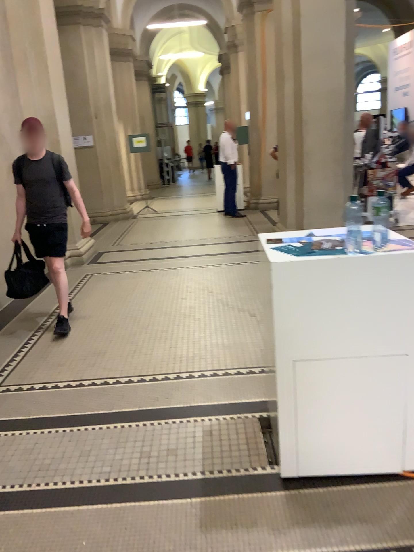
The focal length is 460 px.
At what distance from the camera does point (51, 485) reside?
2.09 m

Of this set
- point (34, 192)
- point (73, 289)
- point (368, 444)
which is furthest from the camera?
point (73, 289)

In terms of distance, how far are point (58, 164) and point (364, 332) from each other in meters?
2.98

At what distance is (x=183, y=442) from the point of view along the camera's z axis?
233cm

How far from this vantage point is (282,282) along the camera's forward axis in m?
1.74

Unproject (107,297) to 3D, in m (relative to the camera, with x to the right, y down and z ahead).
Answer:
(-0.99, 0.28, 4.63)

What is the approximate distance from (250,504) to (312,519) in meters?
0.26

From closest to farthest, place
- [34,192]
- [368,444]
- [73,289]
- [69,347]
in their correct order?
[368,444], [69,347], [34,192], [73,289]

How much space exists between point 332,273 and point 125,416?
151 centimetres

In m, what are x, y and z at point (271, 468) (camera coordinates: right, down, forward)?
(0.30, 0.90, 2.09)

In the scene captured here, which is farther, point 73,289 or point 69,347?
point 73,289

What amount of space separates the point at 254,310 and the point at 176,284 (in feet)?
3.79

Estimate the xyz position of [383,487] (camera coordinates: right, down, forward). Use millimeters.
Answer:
(742, 907, 1914)

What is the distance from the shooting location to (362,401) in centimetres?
186

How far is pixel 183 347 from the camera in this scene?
11.2ft

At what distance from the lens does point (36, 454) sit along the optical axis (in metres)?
2.32

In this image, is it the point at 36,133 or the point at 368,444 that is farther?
the point at 36,133

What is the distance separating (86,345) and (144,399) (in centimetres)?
102

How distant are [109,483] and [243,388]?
999 millimetres

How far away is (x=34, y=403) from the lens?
281 cm

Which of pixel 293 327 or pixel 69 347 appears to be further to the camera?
pixel 69 347

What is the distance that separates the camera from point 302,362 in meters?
1.83

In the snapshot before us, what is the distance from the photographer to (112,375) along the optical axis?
3.07m
